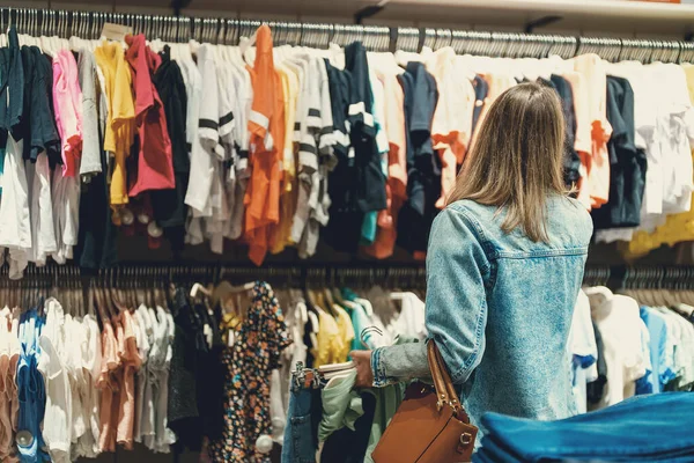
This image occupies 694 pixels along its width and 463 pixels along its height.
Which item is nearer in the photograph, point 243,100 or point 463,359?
point 463,359

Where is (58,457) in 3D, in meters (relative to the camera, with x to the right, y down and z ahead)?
(-1.05, 0.82, 3.19)

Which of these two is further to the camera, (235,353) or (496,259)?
(235,353)

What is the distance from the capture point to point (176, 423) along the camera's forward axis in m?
3.35

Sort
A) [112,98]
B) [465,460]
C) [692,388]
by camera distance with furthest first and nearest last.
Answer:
[692,388] > [112,98] > [465,460]

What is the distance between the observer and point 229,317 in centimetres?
344

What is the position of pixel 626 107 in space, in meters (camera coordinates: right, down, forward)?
(1.18, -0.52, 3.70)

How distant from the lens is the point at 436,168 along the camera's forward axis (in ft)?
11.4

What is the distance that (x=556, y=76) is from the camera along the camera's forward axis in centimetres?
363

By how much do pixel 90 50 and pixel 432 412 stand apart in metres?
2.10

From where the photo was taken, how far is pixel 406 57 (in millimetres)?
3744

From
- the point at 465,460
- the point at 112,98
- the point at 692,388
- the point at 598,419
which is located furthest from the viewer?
the point at 692,388

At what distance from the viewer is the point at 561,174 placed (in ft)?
6.62

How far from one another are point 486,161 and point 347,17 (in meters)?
2.26

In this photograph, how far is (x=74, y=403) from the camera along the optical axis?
128 inches

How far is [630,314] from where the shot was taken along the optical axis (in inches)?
145

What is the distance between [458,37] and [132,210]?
5.36 feet

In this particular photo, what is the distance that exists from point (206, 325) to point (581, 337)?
1480 millimetres

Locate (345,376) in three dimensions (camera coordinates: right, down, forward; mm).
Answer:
(-5, 403, 2438)

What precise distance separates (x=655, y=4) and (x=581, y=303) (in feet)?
4.77

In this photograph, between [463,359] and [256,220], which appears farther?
[256,220]

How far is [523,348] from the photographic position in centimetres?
195

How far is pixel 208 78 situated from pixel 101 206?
62 centimetres
